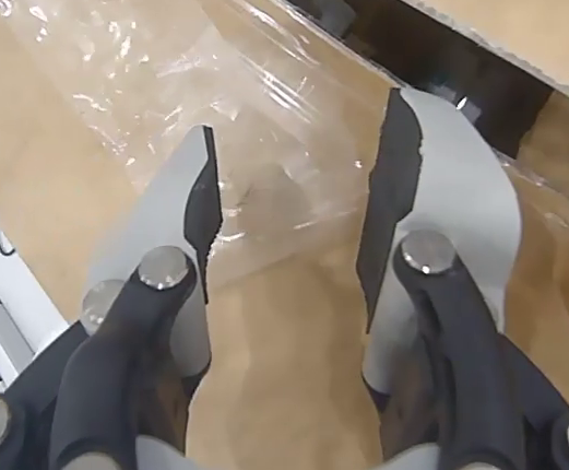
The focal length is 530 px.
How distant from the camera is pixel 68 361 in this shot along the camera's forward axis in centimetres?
8.5

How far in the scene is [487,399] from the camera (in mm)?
71

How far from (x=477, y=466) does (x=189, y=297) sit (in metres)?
0.048

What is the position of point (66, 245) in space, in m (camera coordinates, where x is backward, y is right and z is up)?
(-0.175, -0.072, -0.003)

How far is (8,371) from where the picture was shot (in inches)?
50.14

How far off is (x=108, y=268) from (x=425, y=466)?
0.193 feet

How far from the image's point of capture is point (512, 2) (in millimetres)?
92

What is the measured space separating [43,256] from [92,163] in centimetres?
3.6

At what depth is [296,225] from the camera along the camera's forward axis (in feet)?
0.505

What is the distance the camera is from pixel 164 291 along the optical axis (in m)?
0.088

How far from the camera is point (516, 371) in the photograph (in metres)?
0.081

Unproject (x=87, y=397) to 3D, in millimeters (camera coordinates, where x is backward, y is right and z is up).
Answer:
(-72, -26, -21)

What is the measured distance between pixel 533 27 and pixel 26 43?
0.524 feet

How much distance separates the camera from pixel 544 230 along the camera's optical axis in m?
0.127

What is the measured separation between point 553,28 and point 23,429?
0.351 feet

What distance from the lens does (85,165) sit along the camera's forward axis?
16.9 cm

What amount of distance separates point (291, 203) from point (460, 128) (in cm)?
6.4

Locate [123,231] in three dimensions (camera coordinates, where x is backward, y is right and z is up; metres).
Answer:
(-0.099, -0.030, 0.001)
